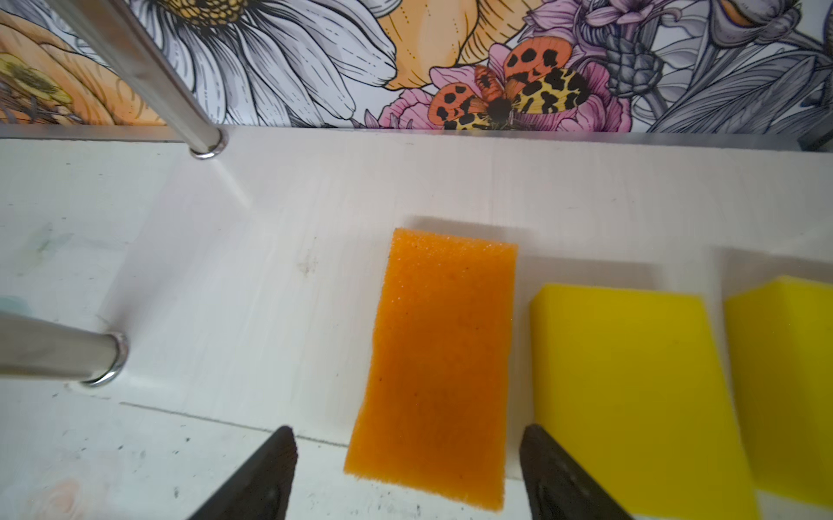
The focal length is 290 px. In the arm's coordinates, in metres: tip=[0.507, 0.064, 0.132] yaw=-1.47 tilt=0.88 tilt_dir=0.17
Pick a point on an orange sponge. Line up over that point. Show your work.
Orange sponge: pixel (429, 432)
Spot straight below the gripper: (418, 430)
Error right in the image ≈ 0.004 m
Error up in the image ≈ 0.000 m
Image right, in the arm's axes = (cos(yaw), sin(yaw)) = (cos(-1.47), sin(-1.47)) = (0.101, -0.995)
Image up, in the arm's axes = (-sin(yaw), cos(yaw)) = (0.995, 0.101)
Move = error right × image right + error up × image up = 0.004 × (0.101, -0.995) + 0.000 × (0.995, 0.101) = (0.000, -0.004) m
Target = tip + move = (0.507, 0.064) + (0.000, -0.004) = (0.507, 0.060) m
Length of the move = √(0.000² + (-0.004)²) = 0.004 m
Lined up to begin with (within 0.02 m)? 0.004 < 0.02, so yes
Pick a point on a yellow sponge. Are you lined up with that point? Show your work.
Yellow sponge: pixel (631, 394)
Spot straight below the gripper: (418, 430)
Error right in the image ≈ 0.093 m
Error up in the image ≈ 0.015 m
Image right, in the arm's axes = (cos(yaw), sin(yaw)) = (cos(-1.47), sin(-1.47)) = (0.101, -0.995)
Image up, in the arm's axes = (-sin(yaw), cos(yaw)) = (0.995, 0.101)
Move = error right × image right + error up × image up = 0.093 × (0.101, -0.995) + 0.015 × (0.995, 0.101) = (0.024, -0.091) m
Target = tip + move = (0.507, 0.064) + (0.024, -0.091) = (0.531, -0.027) m
Length of the move = √(0.024² + (-0.091)²) = 0.094 m
Lined up (within 0.02 m)? 0.094 ≥ 0.02, so no
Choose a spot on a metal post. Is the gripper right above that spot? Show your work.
Metal post: pixel (102, 20)
Spot straight below the gripper: (418, 430)
Error right in the image ≈ -0.161 m
Error up in the image ≈ 0.183 m
Image right, in the arm's axes = (cos(yaw), sin(yaw)) = (cos(-1.47), sin(-1.47)) = (0.101, -0.995)
Image up, in the arm's axes = (-sin(yaw), cos(yaw)) = (0.995, 0.101)
Move = error right × image right + error up × image up = -0.161 × (0.101, -0.995) + 0.183 × (0.995, 0.101) = (0.166, 0.179) m
Target = tip + move = (0.507, 0.064) + (0.166, 0.179) = (0.673, 0.243) m
Length of the move = √(0.166² + 0.179²) = 0.244 m
Lined up (within 0.02 m)? 0.244 ≥ 0.02, so no
